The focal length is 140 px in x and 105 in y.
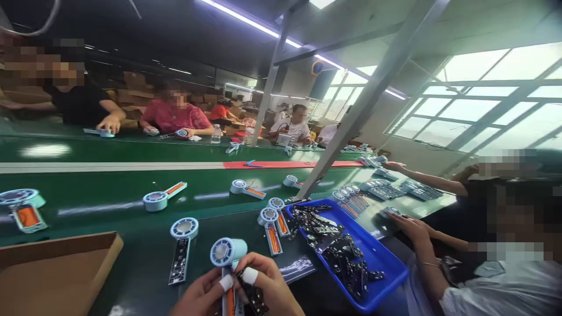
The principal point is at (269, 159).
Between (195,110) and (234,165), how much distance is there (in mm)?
728

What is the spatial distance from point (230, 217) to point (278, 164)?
57.0cm

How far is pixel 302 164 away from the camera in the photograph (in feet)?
3.347

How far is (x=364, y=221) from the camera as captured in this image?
601mm

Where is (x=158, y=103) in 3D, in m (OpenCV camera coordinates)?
(-0.802, -0.534, 1.000)

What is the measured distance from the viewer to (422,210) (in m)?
0.894

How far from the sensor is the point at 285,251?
410mm

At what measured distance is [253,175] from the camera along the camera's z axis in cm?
83.4

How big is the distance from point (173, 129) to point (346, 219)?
4.433 ft

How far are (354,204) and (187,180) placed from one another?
0.787 meters

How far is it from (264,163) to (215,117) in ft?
8.795

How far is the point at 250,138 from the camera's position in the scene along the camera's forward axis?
3.771 ft

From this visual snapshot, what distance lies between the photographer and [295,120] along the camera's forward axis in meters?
1.579

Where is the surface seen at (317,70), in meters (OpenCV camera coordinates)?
(0.384, -0.942, 1.105)

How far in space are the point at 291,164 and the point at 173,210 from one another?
0.734 meters

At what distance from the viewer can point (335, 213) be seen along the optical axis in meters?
0.577

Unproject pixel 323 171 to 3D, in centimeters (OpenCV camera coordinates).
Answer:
(20.1, 6.2, 51.0)

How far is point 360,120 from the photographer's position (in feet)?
1.287
